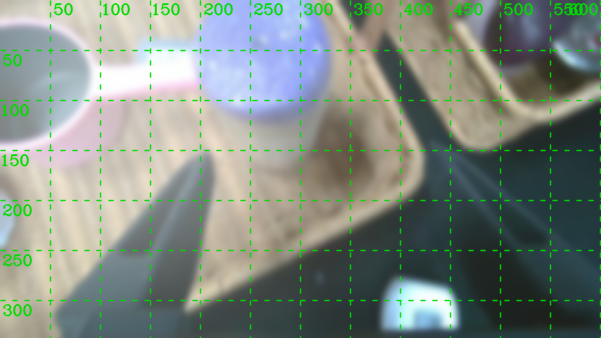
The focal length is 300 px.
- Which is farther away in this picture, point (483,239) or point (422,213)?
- Point (422,213), it's more distant.
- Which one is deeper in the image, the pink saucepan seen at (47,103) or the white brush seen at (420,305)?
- The pink saucepan, it's more distant.
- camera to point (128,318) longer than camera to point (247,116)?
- no
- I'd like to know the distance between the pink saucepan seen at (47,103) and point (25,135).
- They're about 28mm apart.
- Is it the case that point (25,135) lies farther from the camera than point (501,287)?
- yes
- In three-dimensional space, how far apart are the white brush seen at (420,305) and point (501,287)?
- It comes to 128mm.
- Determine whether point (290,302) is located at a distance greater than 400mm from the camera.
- no
